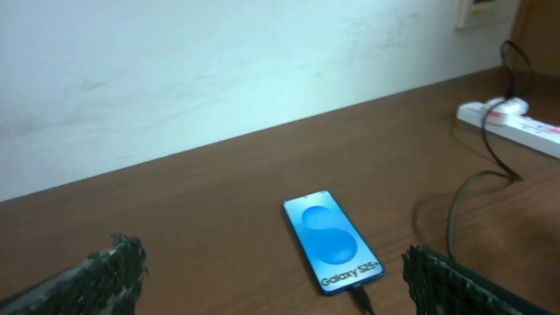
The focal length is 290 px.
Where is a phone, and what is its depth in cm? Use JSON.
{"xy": [346, 266], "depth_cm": 32.3}
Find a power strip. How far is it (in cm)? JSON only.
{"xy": [526, 130], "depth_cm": 49.6}
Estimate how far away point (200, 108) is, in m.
0.588
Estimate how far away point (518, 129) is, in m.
0.504
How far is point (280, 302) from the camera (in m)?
0.304
